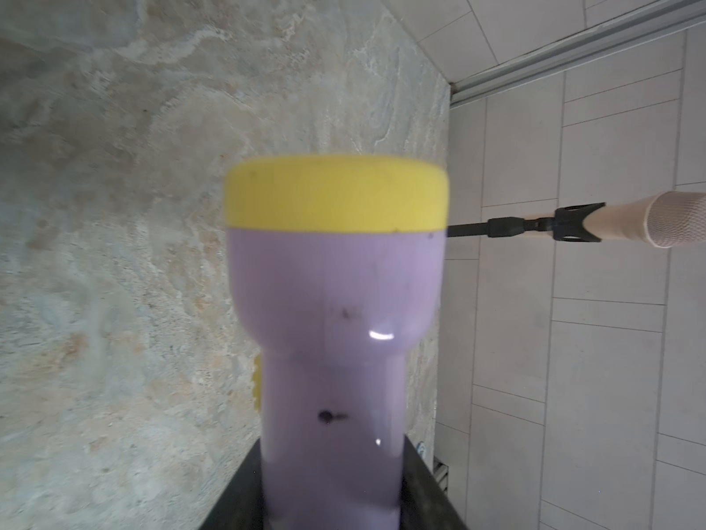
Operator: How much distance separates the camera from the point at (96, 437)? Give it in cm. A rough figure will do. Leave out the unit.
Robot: 17
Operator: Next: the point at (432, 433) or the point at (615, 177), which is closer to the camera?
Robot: point at (615, 177)
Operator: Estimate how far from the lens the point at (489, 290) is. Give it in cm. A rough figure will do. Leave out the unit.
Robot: 60
